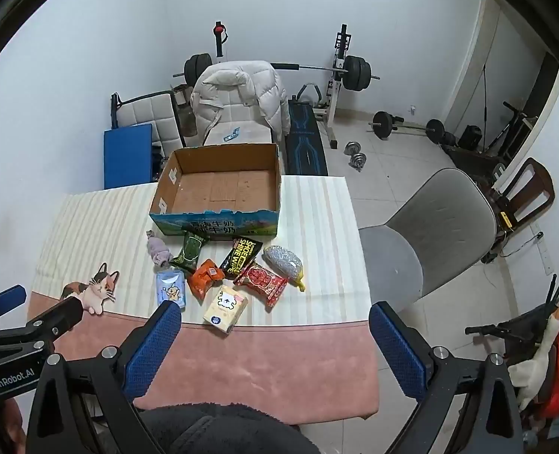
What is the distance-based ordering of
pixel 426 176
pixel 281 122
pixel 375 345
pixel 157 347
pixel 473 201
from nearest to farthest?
pixel 157 347 < pixel 375 345 < pixel 473 201 < pixel 281 122 < pixel 426 176

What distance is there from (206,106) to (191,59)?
0.531 metres

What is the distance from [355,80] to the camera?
1.365m

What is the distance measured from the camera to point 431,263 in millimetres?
766

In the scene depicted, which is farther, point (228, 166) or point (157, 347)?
point (228, 166)

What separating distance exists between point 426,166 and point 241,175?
1888mm

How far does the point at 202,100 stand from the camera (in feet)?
3.820

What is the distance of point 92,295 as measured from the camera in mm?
463

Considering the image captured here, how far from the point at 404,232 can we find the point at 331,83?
1.391 m

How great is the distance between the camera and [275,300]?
1.586 ft

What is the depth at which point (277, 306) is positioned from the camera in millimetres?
490

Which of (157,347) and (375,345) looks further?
(375,345)

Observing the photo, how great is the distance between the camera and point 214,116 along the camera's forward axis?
1.255m

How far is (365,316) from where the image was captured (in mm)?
482

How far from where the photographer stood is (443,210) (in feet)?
2.230

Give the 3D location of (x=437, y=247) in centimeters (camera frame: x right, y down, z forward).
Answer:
(60.1, 7.4, 72.8)

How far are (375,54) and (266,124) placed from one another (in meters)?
1.271

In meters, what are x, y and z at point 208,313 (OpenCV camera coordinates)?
(-0.148, 0.179, 0.441)

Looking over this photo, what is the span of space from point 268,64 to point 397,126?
160.9cm

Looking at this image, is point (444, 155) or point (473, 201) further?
point (444, 155)

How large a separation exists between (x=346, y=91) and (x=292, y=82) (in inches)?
20.31

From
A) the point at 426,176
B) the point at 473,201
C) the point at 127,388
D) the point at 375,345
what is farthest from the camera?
the point at 426,176

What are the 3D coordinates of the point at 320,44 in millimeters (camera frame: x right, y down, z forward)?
(333, -1499, 1426)
